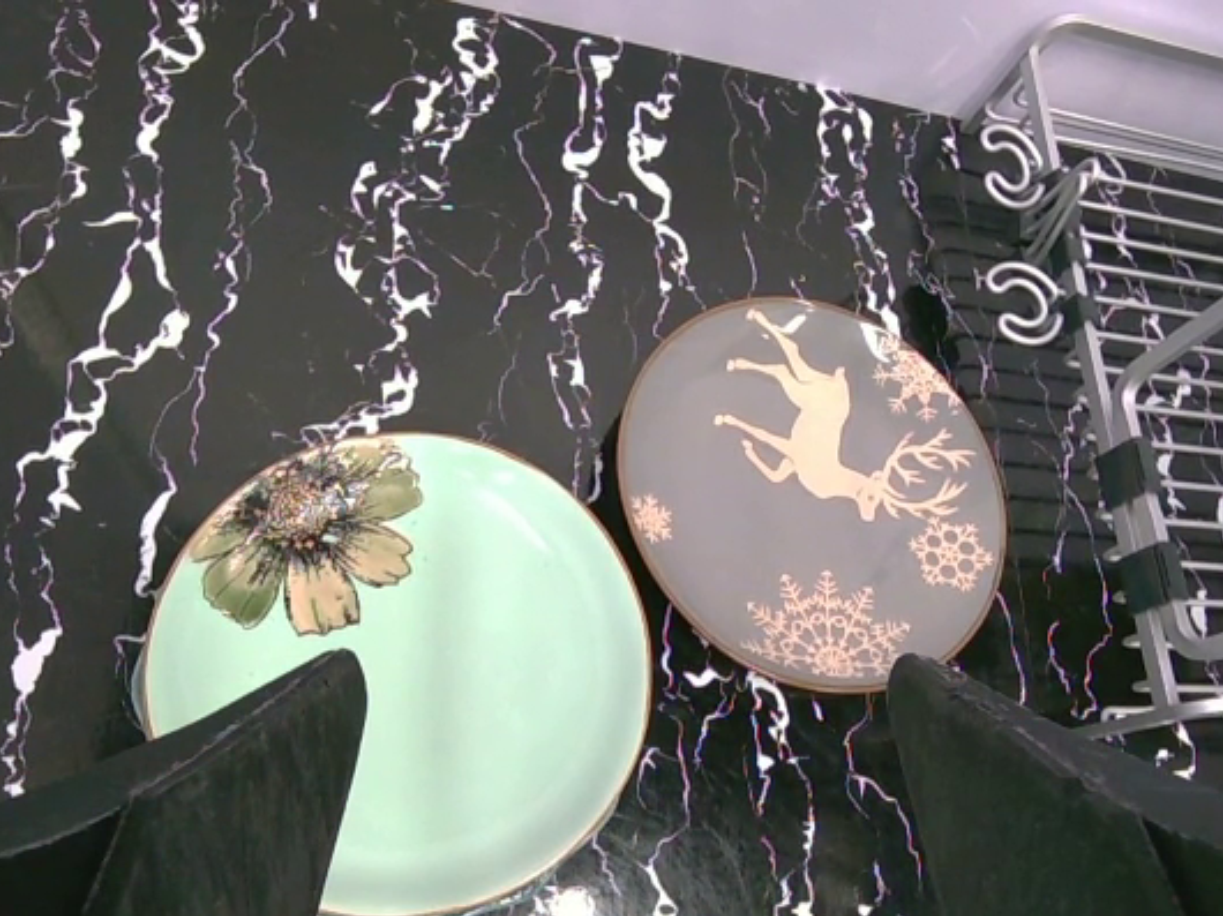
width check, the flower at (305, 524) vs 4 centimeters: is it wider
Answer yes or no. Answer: yes
